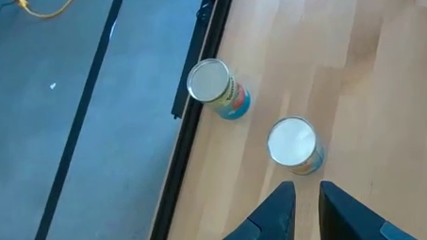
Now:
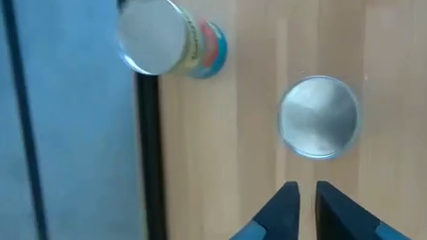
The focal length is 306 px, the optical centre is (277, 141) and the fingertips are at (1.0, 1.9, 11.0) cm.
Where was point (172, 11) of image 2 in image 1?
[224, 70]
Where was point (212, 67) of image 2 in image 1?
[237, 111]
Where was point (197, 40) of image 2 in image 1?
[233, 89]
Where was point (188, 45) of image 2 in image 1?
[227, 88]
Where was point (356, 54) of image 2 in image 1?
[329, 120]
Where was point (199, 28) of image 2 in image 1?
[236, 85]
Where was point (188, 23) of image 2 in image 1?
[231, 78]
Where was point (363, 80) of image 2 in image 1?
[331, 139]
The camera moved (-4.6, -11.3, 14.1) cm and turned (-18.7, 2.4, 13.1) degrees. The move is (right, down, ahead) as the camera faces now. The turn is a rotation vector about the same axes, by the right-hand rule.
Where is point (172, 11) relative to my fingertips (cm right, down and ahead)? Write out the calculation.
Same point in image 1: (224, 70)
Lens distortion: small
Corrected for the turn = (224, 70) rotated by (18.7, -2.4, -13.1) degrees = (173, -30)
Shift in y = -30 - 11 = -41 px
Pixels from centre = -30 - 141 = -171 px
Depth = (focal length × move down - pixels from centre × move ahead) / shift = (306 × (-11.3) - (-171) × 14.1) / (-41) = (-3457.8 - (-2411.1)) / (-41) = -1046.7 / (-41) = 25.5 cm
Right of the camera = (x - centre x) × depth / focal length = (172 - 277) × 25.5 / 306 = -8.8 cm
Down from the camera = (y - centre y) × depth / focal length = (11 - 141) × 25.5 / 306 = -10.8 cm
Offset = (right, down, depth) - fingertips = (-8.8, -10.8, 25.5) - (1.0, 1.9, 11.0) = (-9.8, -12.7, 14.5) cm
Between the fingers? no
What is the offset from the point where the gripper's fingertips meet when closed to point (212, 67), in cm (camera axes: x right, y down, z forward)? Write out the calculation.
Same point in image 1: (237, 111)
Lens distortion: small
Corrected for the turn = (237, 111) rotated by (18.7, -2.4, -13.1) degrees = (201, 16)
Shift in y = 16 - 67 = -51 px
Pixels from centre = 16 - 141 = -125 px
Depth = (focal length × move down - pixels from centre × move ahead) / shift = (306 × (-11.3) - (-125) × 14.1) / (-51) = (-3457.8 - (-1762.5)) / (-51) = -1695.3 / (-51) = 33.2 cm
Right of the camera = (x - centre x) × depth / focal length = (212 - 277) × 33.2 / 306 = -7.1 cm
Down from the camera = (y - centre y) × depth / focal length = (67 - 141) × 33.2 / 306 = -8.0 cm
Offset = (right, down, depth) - fingertips = (-7.1, -8.0, 33.2) - (1.0, 1.9, 11.0) = (-8.1, -9.9, 22.2) cm
Between the fingers? no
